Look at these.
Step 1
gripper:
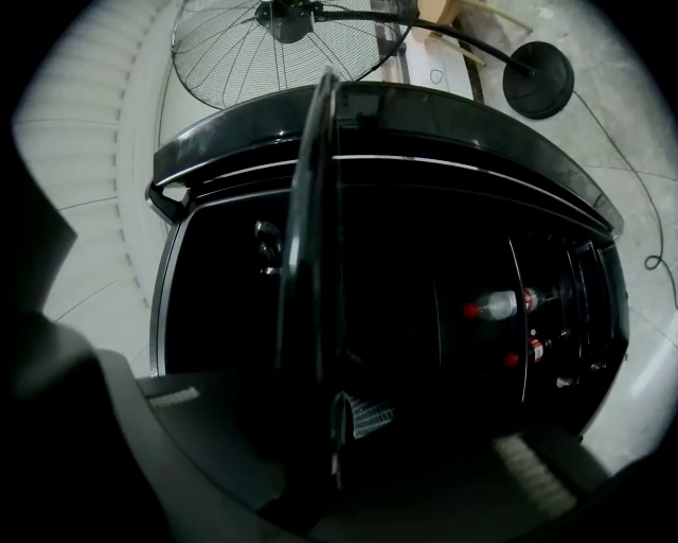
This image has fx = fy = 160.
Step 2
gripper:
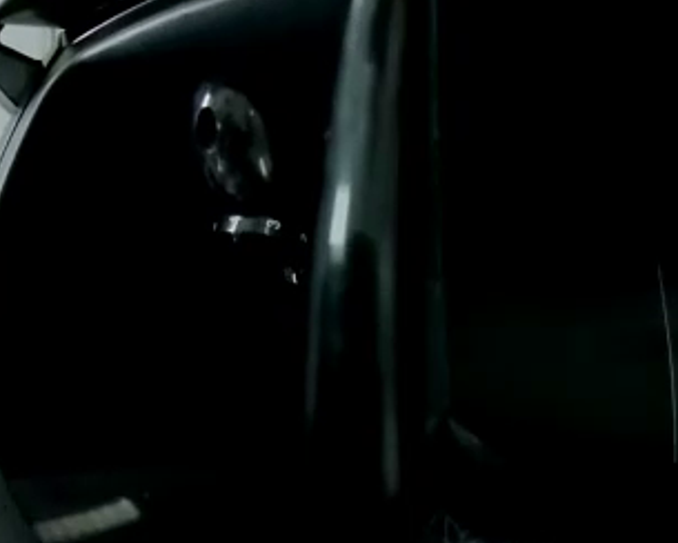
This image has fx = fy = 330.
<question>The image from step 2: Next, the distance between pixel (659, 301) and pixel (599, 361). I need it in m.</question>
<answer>0.086 metres.</answer>
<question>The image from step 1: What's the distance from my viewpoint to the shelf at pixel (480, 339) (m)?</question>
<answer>0.306 metres.</answer>
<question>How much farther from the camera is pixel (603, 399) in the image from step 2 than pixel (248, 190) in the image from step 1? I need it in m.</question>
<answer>0.115 metres.</answer>
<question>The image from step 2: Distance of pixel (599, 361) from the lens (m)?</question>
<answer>0.240 metres.</answer>
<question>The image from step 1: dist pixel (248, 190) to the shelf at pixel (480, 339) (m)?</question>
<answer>0.531 metres.</answer>
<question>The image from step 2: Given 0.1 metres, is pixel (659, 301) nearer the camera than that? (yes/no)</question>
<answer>No.</answer>
